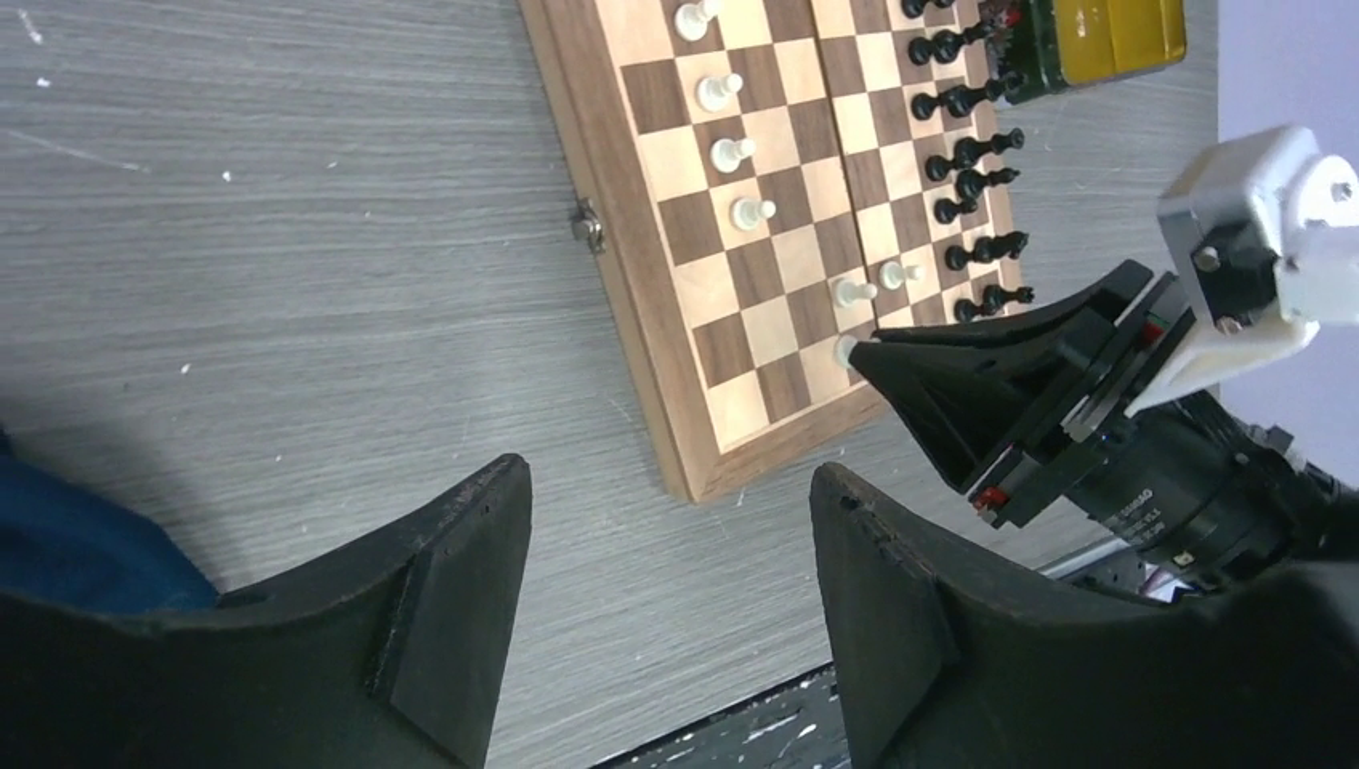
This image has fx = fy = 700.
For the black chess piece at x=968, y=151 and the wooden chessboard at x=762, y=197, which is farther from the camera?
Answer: the black chess piece
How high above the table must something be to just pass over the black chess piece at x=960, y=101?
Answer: about 6.4 cm
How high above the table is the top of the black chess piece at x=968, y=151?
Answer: about 6.2 cm
